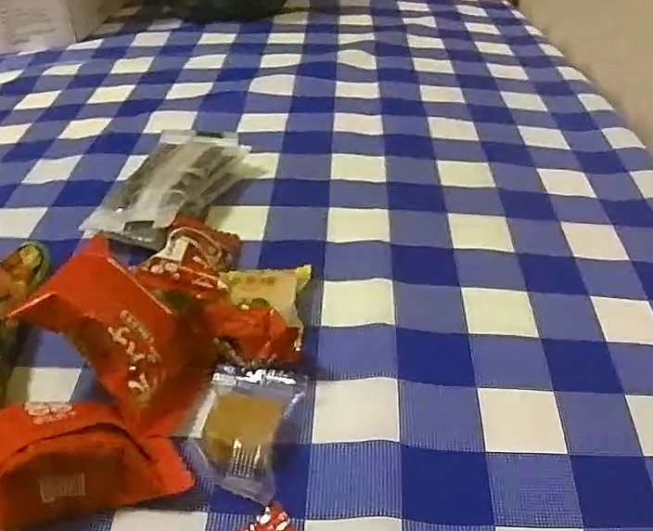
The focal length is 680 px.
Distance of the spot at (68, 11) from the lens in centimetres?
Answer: 53.1
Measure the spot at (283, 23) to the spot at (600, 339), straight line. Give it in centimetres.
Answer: 42.1
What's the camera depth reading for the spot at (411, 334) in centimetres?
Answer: 25.1
